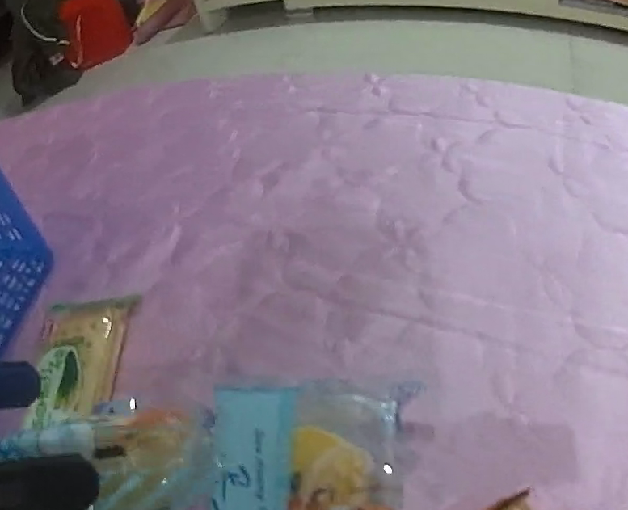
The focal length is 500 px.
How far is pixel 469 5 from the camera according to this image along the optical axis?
126.8 centimetres

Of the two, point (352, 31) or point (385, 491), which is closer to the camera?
point (385, 491)

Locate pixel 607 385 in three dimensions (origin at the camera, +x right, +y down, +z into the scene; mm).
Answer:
(124, 50, 177)

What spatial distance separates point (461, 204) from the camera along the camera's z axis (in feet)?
0.845

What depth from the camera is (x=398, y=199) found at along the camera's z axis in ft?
0.883

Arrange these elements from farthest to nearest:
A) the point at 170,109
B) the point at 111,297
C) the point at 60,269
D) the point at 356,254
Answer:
the point at 170,109 → the point at 60,269 → the point at 111,297 → the point at 356,254

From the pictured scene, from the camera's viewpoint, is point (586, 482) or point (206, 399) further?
point (206, 399)

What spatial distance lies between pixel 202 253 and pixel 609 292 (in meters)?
0.215

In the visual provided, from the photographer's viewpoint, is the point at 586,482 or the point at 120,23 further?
the point at 120,23

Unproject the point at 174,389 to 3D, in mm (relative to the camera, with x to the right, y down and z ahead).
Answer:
(-68, 61, 226)

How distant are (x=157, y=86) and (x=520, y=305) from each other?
386mm

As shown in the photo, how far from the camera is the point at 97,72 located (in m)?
1.704

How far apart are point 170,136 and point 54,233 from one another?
11.3cm

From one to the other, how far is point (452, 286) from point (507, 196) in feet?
0.226

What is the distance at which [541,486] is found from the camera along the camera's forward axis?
0.159 m

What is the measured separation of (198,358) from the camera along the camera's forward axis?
0.769ft

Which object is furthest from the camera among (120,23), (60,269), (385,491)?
(120,23)

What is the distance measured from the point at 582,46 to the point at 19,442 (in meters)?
1.421

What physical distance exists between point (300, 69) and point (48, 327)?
1137mm

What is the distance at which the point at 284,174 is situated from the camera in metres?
0.305

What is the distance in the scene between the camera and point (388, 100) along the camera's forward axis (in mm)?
333

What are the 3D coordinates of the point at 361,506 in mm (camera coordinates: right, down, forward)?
(14, 80, 143)

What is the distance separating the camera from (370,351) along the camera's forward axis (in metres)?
0.214
